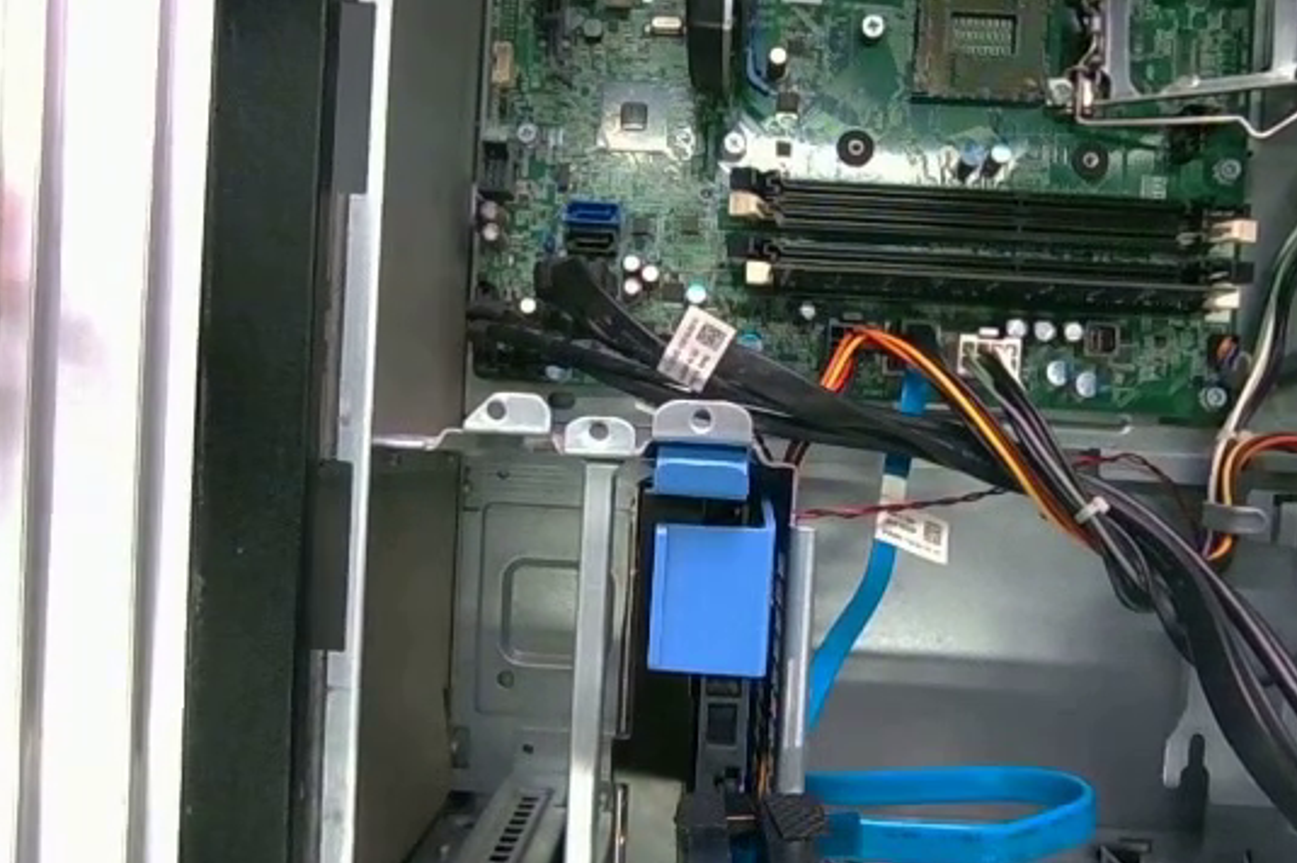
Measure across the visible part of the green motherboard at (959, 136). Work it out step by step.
Actual span ≈ 24.6 cm
Edge pixels: (485, 113), (1248, 150)
Apparent span = √((1248 − 485)² + (150 − 113)²) = 764 px
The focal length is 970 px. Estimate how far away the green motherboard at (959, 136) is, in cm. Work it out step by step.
Distance from the camera = focal length × actual span ÷ apparent span = 970 × 24.6 ÷ 764 = 31.2 cm
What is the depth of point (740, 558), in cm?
17.1
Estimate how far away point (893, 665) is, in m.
0.331
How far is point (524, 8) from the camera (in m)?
0.310
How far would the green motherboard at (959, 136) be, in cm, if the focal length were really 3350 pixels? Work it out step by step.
Distance from the camera = focal length × actual span ÷ apparent span = 3350 × 24.6 ÷ 764 = 107.9 cm
